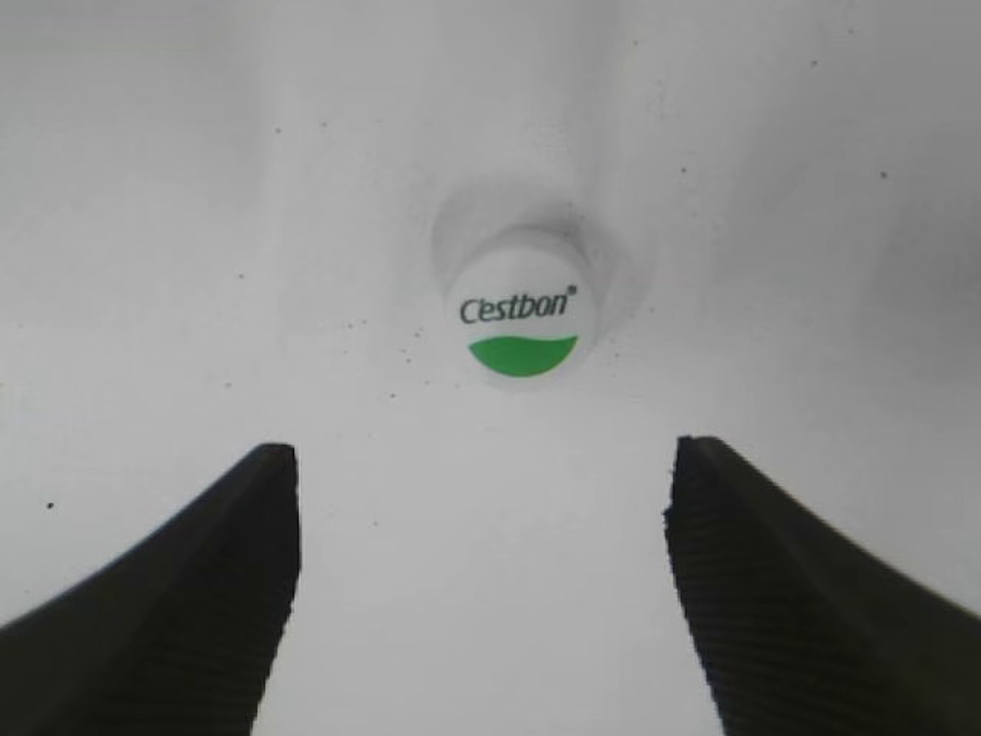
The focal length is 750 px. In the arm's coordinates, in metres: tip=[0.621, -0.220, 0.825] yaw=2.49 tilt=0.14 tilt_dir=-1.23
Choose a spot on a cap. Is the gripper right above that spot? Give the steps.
Cap: pixel (521, 312)
Going straight down, the gripper lands at: (502, 416)
Offset right in the picture ≈ 0.004 m
Offset up in the picture ≈ 0.026 m
Picture right, in the arm's axes = (cos(yaw), sin(yaw)) = (cos(2.49), sin(2.49)) = (-0.795, 0.606)
Picture up, in the arm's axes = (-sin(yaw), cos(yaw)) = (-0.606, -0.795)
Move = offset right × picture right + offset up × picture up = 0.004 × (-0.795, 0.606) + 0.026 × (-0.606, -0.795) = (-0.019, -0.018) m
Target = tip + move = (0.621, -0.220) + (-0.019, -0.018) = (0.602, -0.238) m
Distance to move = √((-0.019)² + (-0.018)²) = 0.026 m
Lined up (within 0.02 m)? 0.026 ≥ 0.02, so no
